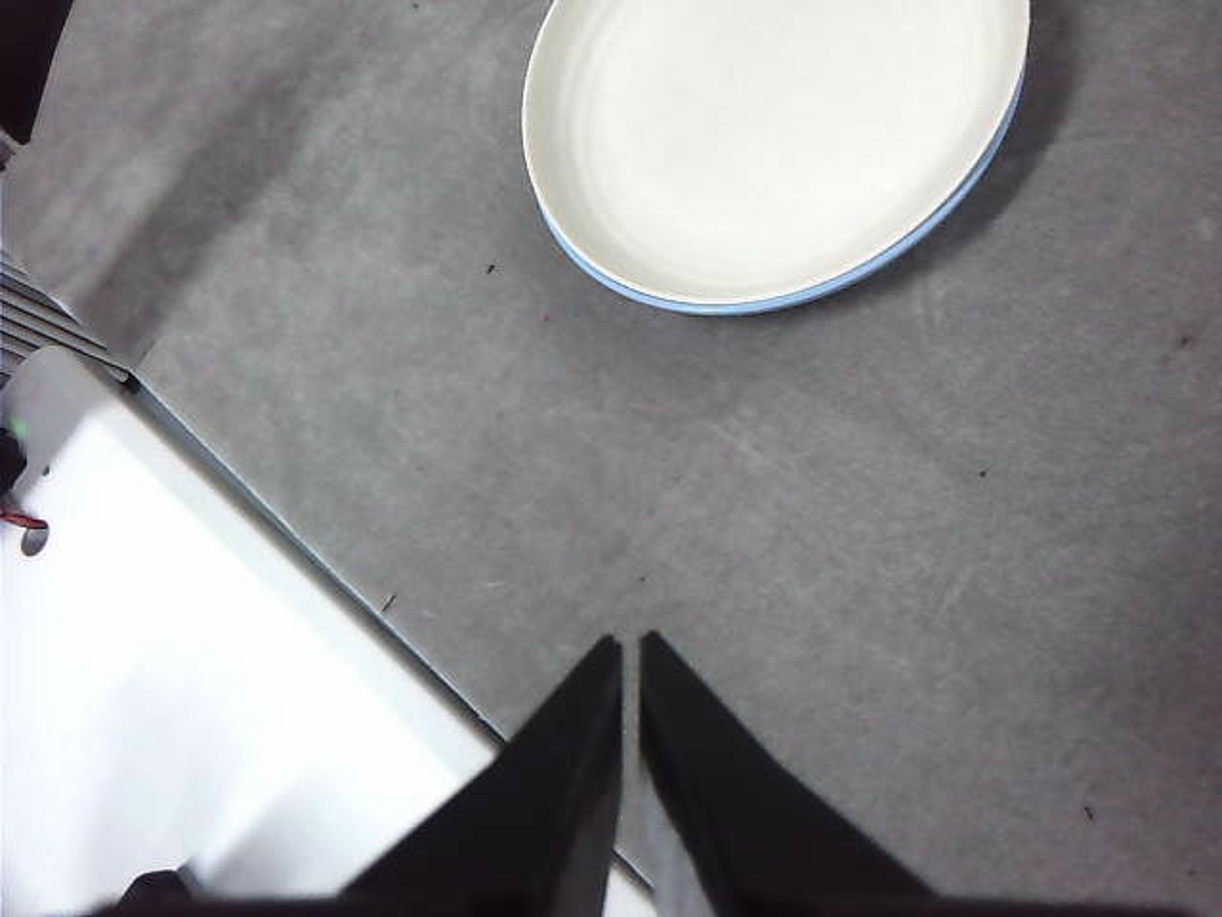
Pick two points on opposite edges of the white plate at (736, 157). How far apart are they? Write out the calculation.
True size: about 18.7 cm
Opposite edges: (526, 156), (990, 156)
Apparent size = 990 - 526 = 464 px
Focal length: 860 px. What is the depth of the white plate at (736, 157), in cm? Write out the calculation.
Depth = focal length * true size / apparent size = 860 * 18.7 / 464 = 34.7 cm
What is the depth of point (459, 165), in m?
0.42
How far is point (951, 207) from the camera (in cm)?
29.8
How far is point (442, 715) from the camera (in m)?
0.34
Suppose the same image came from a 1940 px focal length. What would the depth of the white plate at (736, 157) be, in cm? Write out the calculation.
Depth = focal length * true size / apparent size = 1940 * 18.7 / 464 = 78.2 cm
